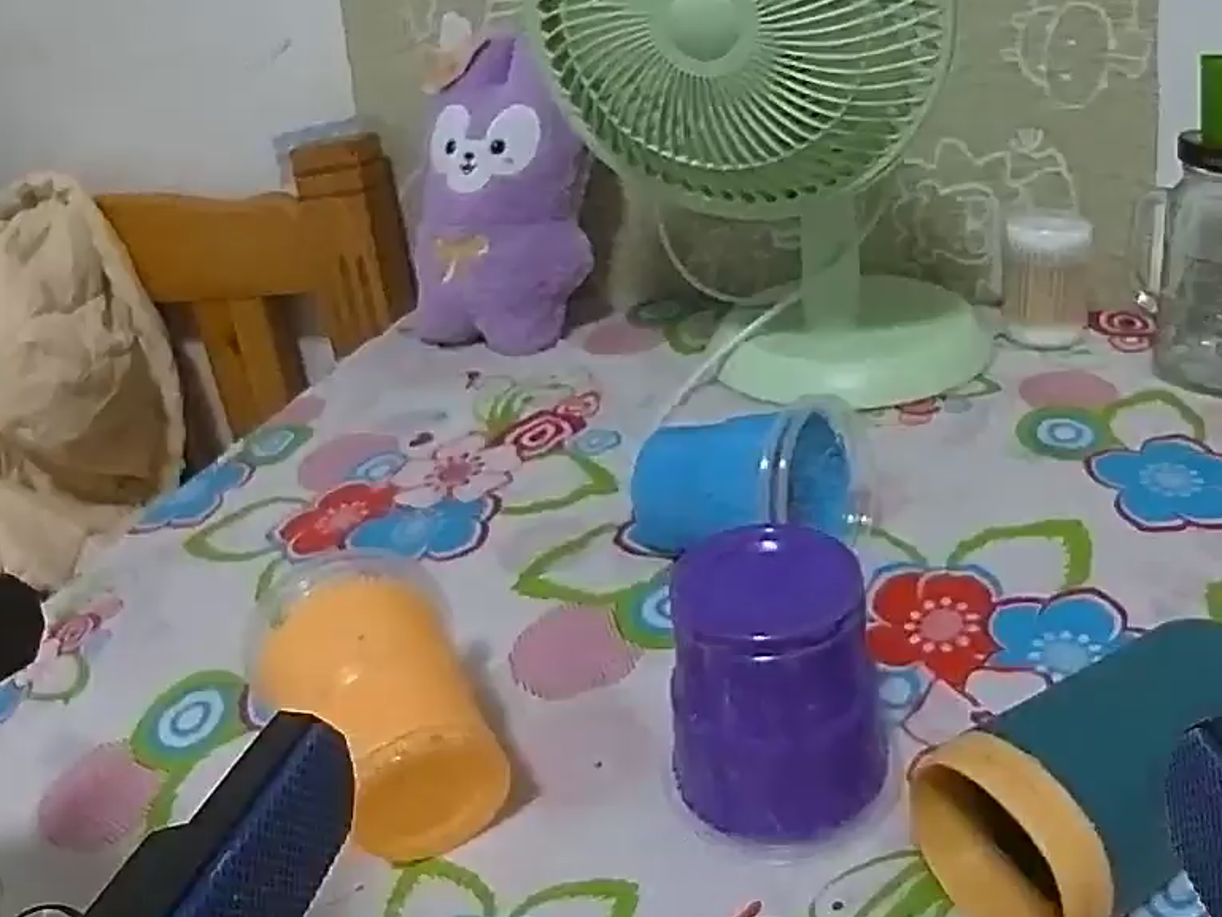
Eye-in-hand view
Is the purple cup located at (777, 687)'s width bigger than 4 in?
no
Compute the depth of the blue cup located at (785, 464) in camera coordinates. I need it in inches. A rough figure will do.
It's 14 in away.
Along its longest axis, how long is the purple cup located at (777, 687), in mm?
It's 95 mm long.
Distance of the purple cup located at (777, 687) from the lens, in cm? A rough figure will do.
Roughly 25 cm.
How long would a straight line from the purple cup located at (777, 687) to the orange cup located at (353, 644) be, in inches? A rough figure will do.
That's roughly 5 in.
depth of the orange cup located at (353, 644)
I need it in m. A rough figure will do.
Somewhere near 0.28 m.
